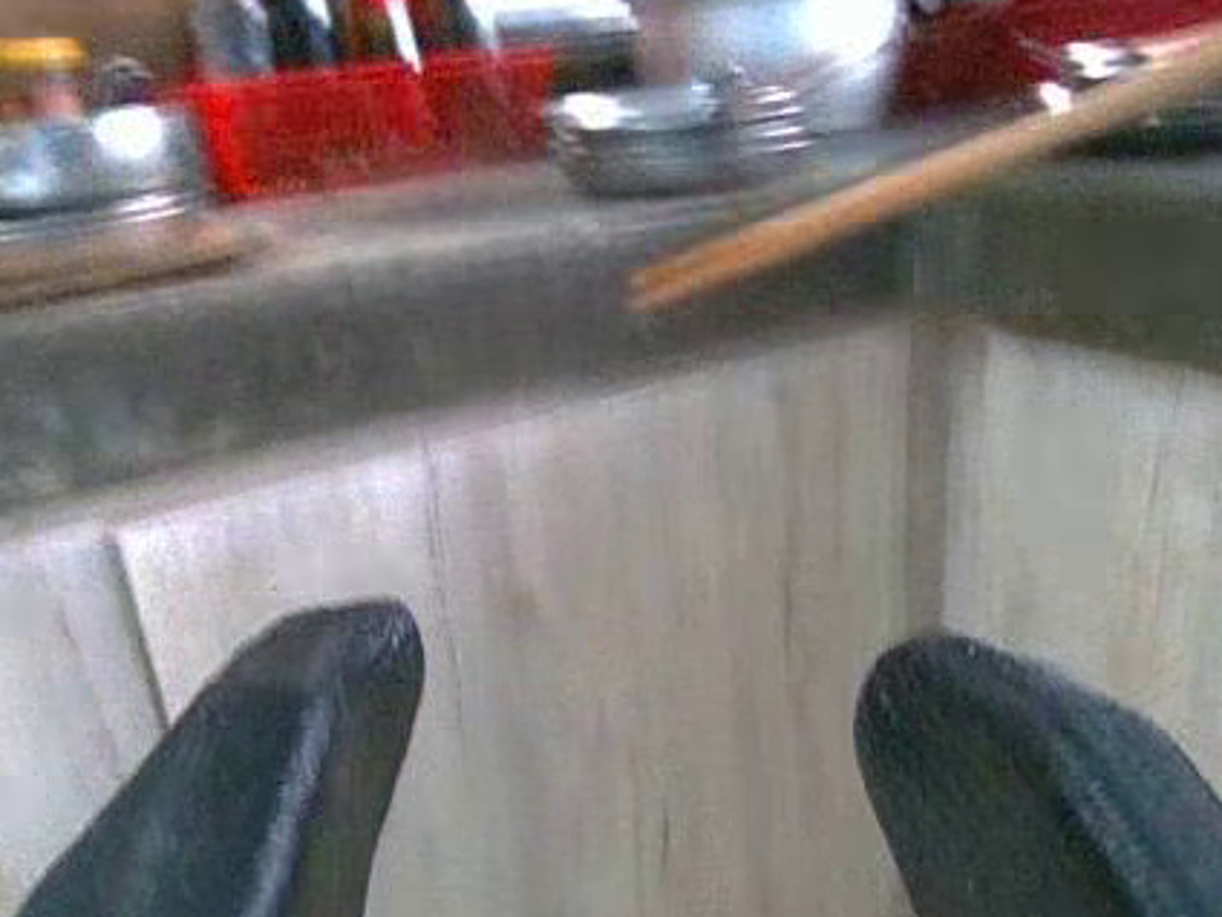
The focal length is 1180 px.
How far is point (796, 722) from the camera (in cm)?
79.4
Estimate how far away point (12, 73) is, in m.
0.872
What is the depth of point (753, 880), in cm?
83.1
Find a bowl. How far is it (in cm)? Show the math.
Position in the image: (12, 171)
Opposite edges: (43, 121), (57, 212)
Apparent size = √((57 − 43)² + (212 − 121)²) = 92 px
Actual size ≈ 3.9 cm
Depth = focal length × actual size ÷ apparent size = 1180 × 3.9 ÷ 92 = 50.0 cm
